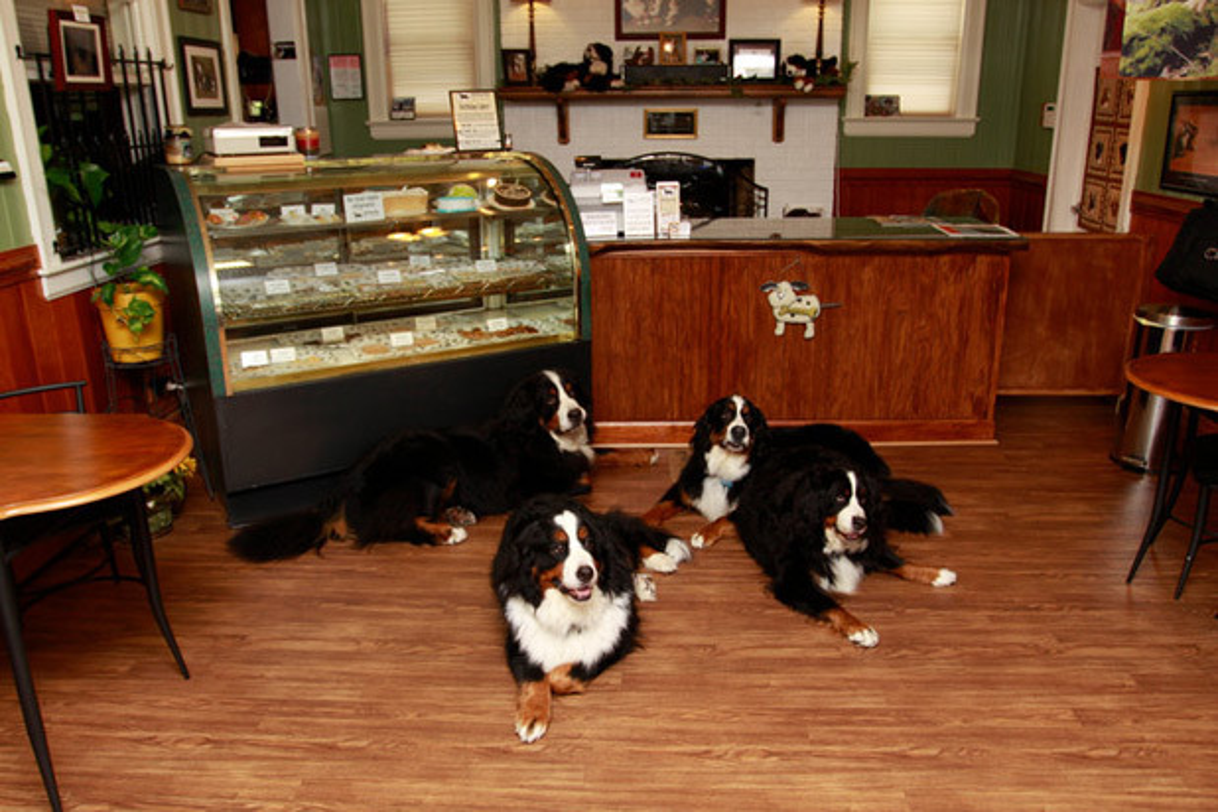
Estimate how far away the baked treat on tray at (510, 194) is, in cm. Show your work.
Endpoints: (491, 196), (533, 196)
Actual size ≈ 20.0 cm
Apparent size = 533 − 491 = 42 px
Focal length ≈ 970 px
Depth = focal length × actual size / apparent size = 970 × 20.0 / 42 = 461.9 cm
